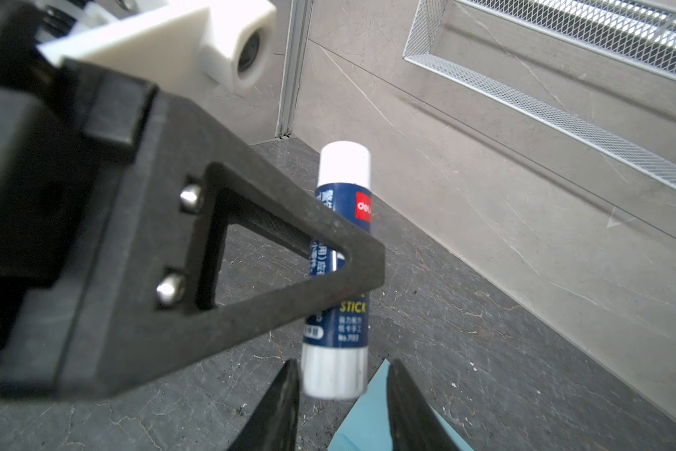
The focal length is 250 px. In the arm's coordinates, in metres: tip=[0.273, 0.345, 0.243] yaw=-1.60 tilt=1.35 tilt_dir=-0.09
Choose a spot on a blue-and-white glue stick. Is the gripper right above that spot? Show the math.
Blue-and-white glue stick: pixel (334, 359)
Spot straight below the gripper: (341, 370)
Gap right in the image ≈ -0.006 m
Gap up in the image ≈ -0.002 m
Image right, in the arm's axes = (cos(yaw), sin(yaw)) = (cos(-1.60), sin(-1.60)) = (-0.029, -1.000)
Image up, in the arm's axes = (-sin(yaw), cos(yaw)) = (1.000, -0.029)
Move = gap right * image right + gap up * image up = -0.006 * (-0.029, -1.000) + (-0.002) * (1.000, -0.029) = (-0.002, 0.006) m
Goal = tip + move = (0.273, 0.345) + (-0.002, 0.006) = (0.271, 0.351) m
Distance to move = sqrt((-0.002)^2 + 0.006^2) = 0.006 m
Lined up (within 0.02 m)? 0.006 < 0.02, so yes
